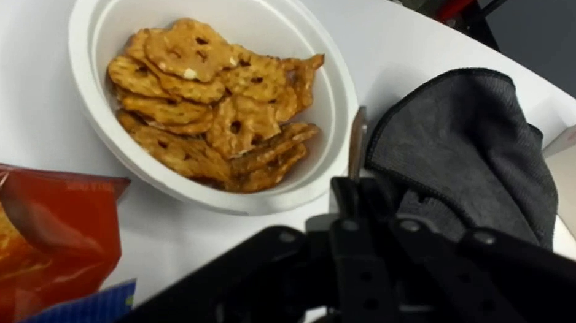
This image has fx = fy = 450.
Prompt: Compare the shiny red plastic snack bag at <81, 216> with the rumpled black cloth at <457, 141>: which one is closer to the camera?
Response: The shiny red plastic snack bag.

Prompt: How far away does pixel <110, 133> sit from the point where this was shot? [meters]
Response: 0.178 m.

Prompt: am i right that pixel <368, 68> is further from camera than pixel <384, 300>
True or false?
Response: True.

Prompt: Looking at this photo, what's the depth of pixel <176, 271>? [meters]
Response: 0.227 m.

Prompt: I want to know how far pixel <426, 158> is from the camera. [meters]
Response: 0.315 m.

